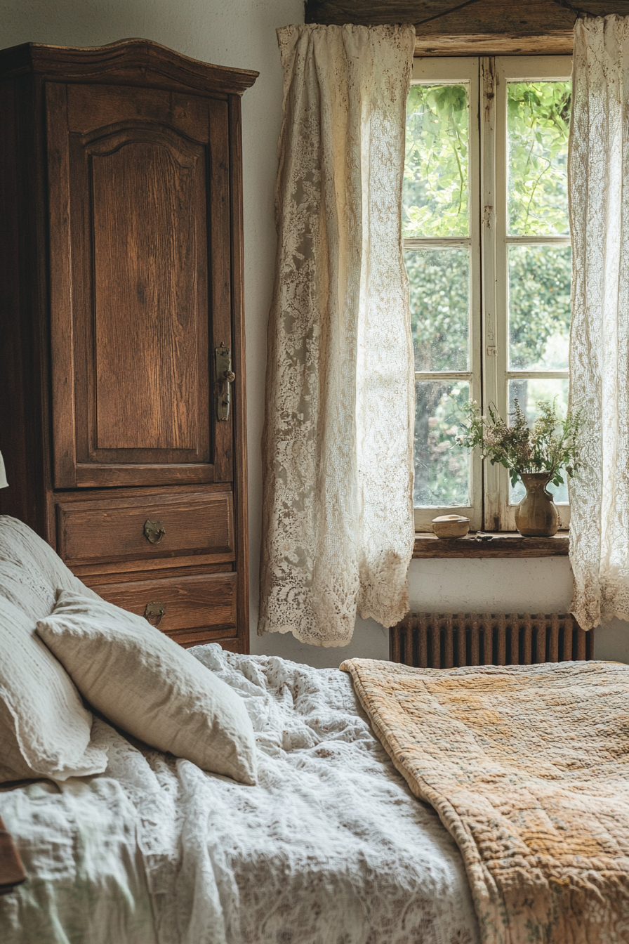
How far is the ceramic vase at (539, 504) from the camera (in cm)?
277.7
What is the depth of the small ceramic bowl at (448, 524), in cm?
276.6
